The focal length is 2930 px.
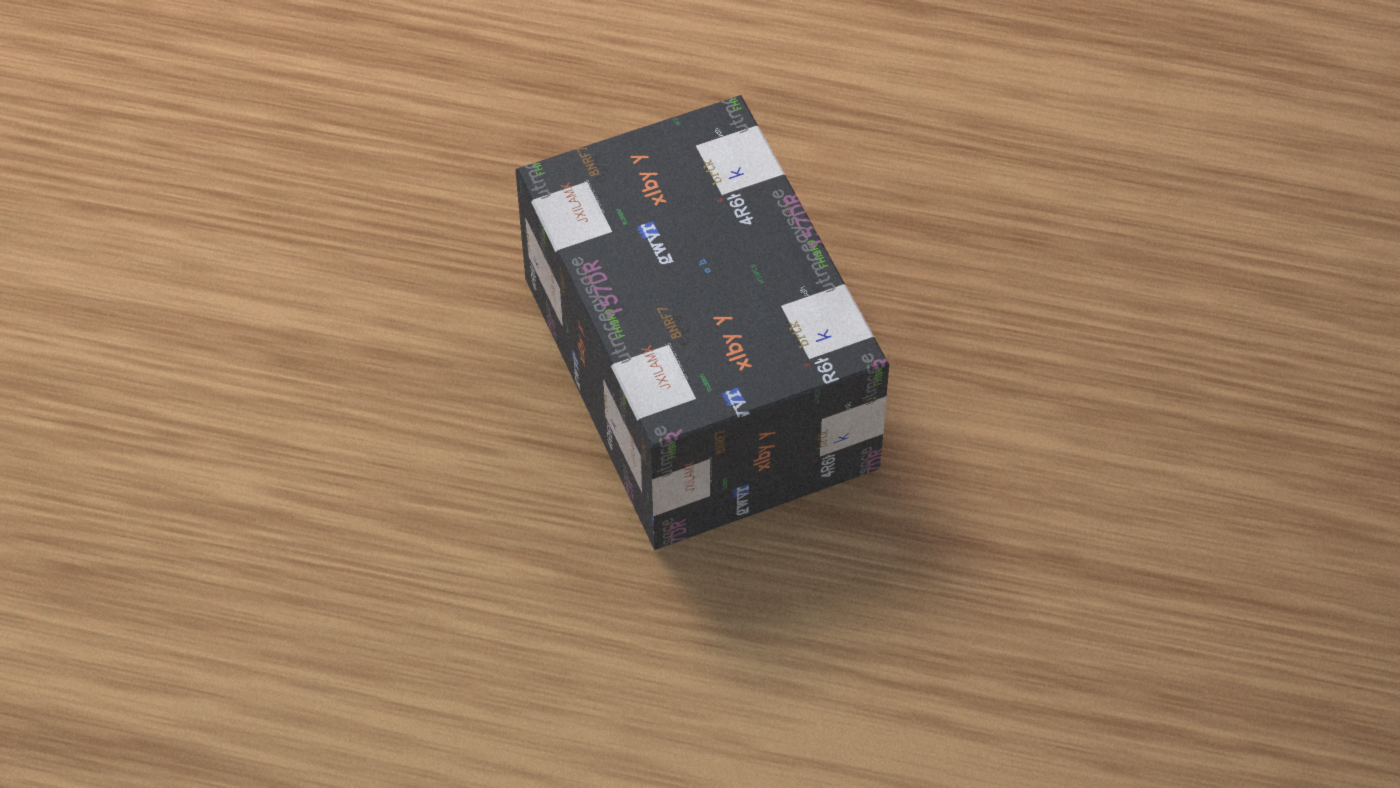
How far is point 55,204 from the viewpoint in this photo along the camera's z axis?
3.338ft

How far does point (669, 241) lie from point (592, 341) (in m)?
0.041

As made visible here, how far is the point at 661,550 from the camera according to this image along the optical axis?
0.939m

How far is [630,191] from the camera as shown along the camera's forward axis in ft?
3.088

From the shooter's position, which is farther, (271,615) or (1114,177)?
(1114,177)

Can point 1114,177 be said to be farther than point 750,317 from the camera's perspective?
Yes

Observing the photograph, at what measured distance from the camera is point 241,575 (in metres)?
0.935

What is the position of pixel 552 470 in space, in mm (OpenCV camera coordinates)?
(-48, 25, 956)

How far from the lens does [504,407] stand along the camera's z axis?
3.183 feet

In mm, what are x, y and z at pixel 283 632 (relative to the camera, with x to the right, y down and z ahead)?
(-131, 75, 923)

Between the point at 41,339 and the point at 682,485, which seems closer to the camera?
the point at 682,485

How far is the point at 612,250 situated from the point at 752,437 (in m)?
0.077

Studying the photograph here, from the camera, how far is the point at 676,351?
2.975 feet

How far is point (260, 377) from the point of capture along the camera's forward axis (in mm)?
977

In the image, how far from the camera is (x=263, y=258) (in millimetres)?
1004

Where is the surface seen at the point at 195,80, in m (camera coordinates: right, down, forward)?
(-0.180, -0.112, 1.048)

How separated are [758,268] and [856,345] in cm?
4.2

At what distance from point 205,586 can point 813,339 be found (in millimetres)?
209

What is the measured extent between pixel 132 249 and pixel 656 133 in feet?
0.628

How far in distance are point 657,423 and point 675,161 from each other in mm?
101

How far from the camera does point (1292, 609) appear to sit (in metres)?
0.927
